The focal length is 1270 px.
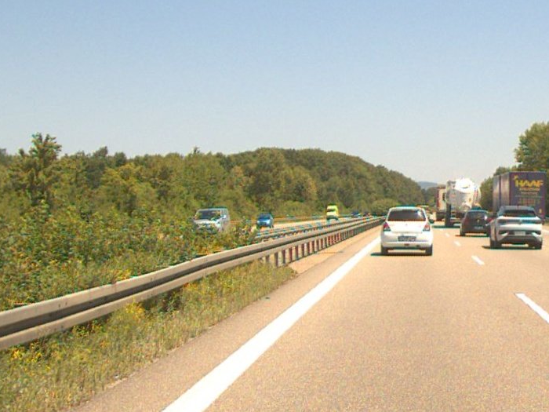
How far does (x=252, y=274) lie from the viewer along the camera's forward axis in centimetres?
2424

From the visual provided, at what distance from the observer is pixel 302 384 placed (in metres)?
11.3

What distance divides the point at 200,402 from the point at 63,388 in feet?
3.49

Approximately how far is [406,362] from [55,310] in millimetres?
3531

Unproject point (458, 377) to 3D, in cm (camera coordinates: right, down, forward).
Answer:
(167, 149, 1147)

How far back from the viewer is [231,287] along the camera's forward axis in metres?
20.7

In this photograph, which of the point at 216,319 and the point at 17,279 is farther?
the point at 216,319

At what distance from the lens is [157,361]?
1278 centimetres

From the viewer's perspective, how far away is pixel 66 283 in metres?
13.3

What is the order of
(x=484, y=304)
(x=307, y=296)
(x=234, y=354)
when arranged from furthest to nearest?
1. (x=307, y=296)
2. (x=484, y=304)
3. (x=234, y=354)

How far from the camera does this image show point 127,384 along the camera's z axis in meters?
11.3

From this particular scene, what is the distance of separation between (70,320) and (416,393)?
3.31 m

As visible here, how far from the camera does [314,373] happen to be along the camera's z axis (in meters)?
11.9

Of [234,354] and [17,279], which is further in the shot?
[234,354]

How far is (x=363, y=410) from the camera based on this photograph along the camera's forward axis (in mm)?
9626

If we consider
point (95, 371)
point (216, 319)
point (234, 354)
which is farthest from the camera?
point (216, 319)

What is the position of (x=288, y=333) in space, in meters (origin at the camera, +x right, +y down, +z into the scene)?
(0.18, 1.48, 15.49)

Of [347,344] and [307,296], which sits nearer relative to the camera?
[347,344]

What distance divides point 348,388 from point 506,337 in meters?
4.84

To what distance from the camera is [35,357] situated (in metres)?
10.3

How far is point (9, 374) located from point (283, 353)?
4.05m

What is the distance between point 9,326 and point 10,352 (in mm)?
309

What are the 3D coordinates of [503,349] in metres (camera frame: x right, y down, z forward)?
(2.49, 1.51, 13.69)
